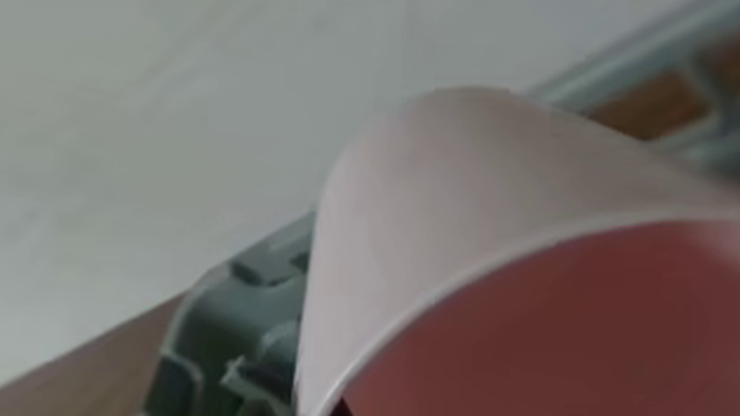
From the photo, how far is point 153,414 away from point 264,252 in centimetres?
8.3

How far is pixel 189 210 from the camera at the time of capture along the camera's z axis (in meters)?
0.551

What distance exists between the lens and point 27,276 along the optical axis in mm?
679

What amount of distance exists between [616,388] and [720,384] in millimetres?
17

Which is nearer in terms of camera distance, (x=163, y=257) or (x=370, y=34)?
(x=370, y=34)

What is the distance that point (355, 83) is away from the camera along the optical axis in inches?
16.81

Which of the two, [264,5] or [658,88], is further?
[264,5]

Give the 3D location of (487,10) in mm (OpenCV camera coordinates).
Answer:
(56, -96, 377)

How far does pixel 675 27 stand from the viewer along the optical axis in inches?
8.28

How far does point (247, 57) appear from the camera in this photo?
1.397ft

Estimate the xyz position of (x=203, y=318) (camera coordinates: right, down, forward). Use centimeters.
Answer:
(-7.8, 5.1, 34.7)

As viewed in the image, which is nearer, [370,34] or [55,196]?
[370,34]

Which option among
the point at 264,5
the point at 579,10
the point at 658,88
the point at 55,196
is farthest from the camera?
the point at 55,196

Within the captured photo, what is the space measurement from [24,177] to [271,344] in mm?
307

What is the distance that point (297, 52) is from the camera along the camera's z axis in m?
0.417

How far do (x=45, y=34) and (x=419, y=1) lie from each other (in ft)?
0.747

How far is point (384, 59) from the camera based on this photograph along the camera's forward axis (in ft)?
1.351

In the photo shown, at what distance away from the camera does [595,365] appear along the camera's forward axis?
0.473ft

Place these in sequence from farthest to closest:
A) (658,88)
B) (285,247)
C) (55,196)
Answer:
(55,196)
(285,247)
(658,88)

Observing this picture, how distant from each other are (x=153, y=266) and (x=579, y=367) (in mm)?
524

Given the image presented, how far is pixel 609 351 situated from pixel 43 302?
2.213ft

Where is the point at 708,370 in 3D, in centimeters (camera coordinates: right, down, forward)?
(5.6, 2.7, 13.6)

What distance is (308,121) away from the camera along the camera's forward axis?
45.7 centimetres
